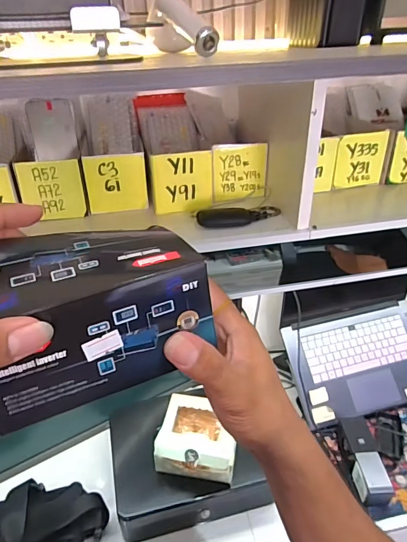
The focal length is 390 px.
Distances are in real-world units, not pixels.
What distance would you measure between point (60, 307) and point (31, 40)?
1.933 ft

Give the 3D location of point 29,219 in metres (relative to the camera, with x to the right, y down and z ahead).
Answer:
(-0.110, -0.033, 0.246)

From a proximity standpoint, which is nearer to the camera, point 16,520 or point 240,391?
point 240,391

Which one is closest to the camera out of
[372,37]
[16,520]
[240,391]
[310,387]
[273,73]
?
[240,391]

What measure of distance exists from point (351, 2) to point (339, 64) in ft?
0.78

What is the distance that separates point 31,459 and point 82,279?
2.634 ft

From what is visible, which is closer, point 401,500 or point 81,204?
point 81,204

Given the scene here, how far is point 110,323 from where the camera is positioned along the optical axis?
0.22 meters

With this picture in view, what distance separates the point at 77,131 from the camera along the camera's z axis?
67.4 cm

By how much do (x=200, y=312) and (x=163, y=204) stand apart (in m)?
0.40

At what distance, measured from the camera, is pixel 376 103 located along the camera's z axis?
29.25 inches

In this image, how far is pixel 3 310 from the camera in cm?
20.0

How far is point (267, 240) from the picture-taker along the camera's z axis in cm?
56.9

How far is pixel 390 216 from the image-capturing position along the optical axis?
0.72m

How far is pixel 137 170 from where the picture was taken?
606 millimetres

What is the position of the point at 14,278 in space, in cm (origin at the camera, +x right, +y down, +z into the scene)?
(-10.5, 0.4, 21.6)

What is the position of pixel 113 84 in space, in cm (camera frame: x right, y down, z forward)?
(-8.2, -17.0, 35.5)

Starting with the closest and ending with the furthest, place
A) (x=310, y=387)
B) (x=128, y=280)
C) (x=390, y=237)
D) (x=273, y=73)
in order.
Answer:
1. (x=128, y=280)
2. (x=273, y=73)
3. (x=310, y=387)
4. (x=390, y=237)

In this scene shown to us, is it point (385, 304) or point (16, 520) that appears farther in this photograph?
point (385, 304)

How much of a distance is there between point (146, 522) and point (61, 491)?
161 millimetres

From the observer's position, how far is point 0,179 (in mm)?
566

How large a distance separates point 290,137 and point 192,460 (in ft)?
1.76

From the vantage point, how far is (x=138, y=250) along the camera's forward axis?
0.799 ft
